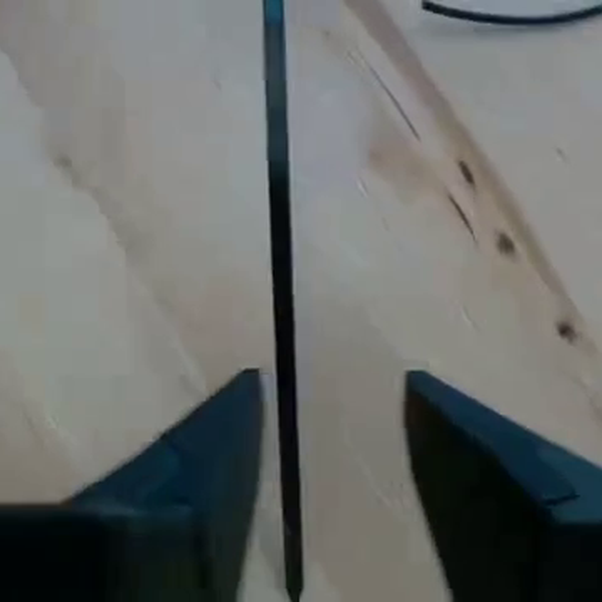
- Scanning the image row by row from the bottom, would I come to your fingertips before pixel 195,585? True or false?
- false
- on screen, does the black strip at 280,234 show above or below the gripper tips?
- above
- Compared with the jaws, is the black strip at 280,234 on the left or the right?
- left
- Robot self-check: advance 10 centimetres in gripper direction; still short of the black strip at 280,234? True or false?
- false
